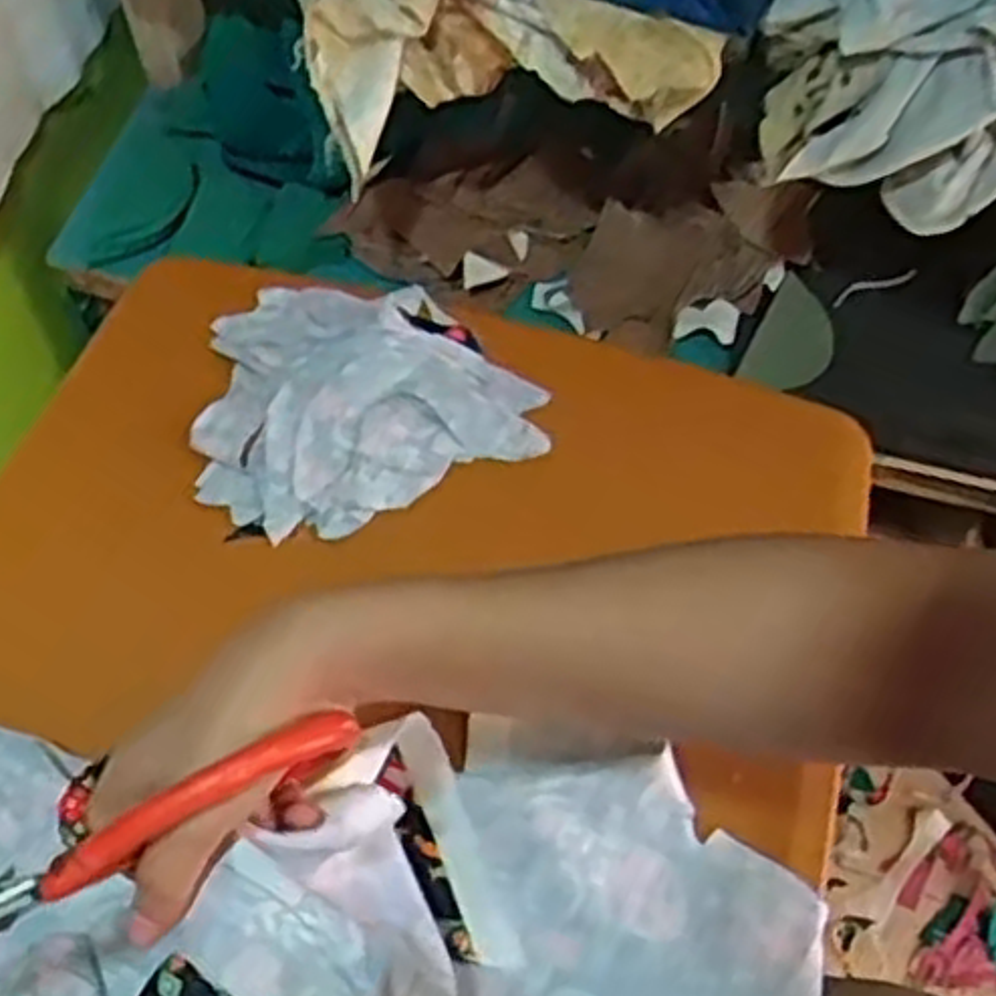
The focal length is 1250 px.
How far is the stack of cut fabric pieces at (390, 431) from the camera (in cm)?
74.1
